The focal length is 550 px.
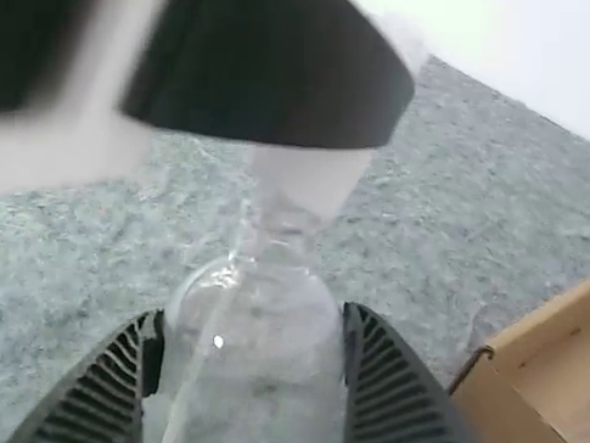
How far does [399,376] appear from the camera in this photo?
0.330 ft

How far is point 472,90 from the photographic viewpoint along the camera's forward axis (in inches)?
18.06

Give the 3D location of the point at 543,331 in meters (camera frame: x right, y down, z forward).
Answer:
(0.100, 0.044, 0.227)

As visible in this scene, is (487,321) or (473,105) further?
(473,105)

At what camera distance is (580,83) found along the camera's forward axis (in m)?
0.42

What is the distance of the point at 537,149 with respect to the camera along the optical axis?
0.41 metres

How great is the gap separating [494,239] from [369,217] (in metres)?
0.07

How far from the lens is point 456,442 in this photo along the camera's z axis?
3.29 inches

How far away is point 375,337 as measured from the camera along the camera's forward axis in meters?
0.12

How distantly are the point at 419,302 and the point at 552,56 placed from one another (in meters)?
0.26

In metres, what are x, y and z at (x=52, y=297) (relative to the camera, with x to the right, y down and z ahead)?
(-0.108, 0.034, 0.243)

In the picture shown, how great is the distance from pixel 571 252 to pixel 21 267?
11.80 inches

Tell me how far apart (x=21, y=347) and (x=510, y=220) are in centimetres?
27.6

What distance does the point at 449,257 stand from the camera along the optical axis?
30.7cm

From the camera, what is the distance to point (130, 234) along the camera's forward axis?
0.28m

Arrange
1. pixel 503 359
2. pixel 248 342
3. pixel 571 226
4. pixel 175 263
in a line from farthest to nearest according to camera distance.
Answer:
pixel 571 226 → pixel 175 263 → pixel 503 359 → pixel 248 342

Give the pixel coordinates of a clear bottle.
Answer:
(251, 334)

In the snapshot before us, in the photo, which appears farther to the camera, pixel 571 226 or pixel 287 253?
pixel 571 226
